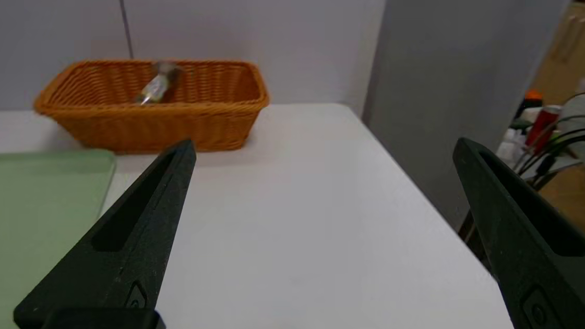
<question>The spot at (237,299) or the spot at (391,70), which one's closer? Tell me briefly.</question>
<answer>Pretty sure it's the spot at (237,299).</answer>
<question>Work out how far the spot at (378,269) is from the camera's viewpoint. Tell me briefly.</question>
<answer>Depth: 34.1 cm.</answer>
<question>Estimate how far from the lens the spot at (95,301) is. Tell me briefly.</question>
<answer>6.1 cm, roughly.</answer>
